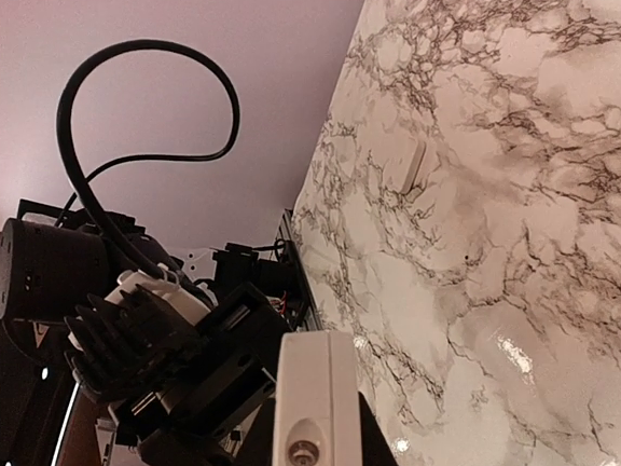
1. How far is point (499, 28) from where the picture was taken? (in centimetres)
~24.3 centimeters
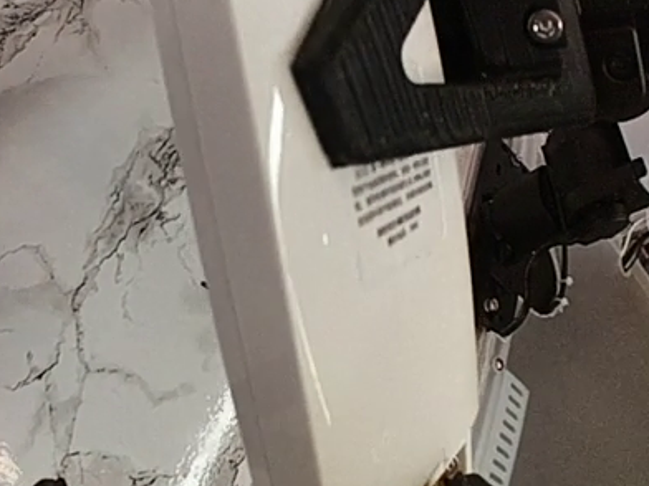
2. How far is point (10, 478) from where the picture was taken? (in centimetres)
~20.0 centimeters
